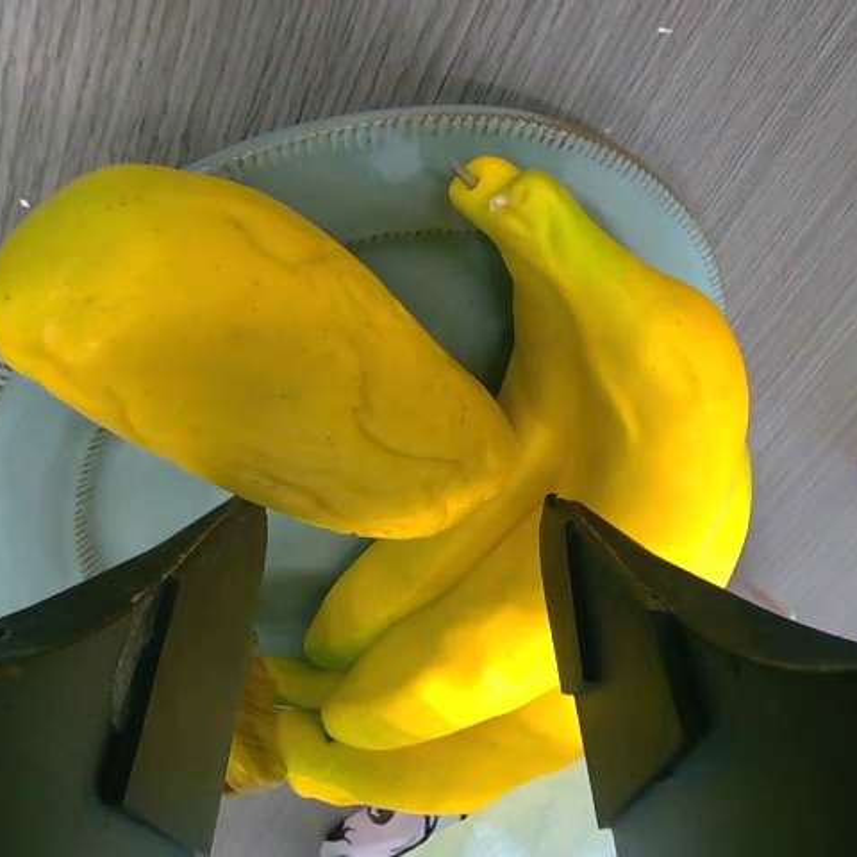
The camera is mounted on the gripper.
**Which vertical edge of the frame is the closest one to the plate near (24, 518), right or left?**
left

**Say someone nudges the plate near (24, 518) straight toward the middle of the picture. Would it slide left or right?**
right

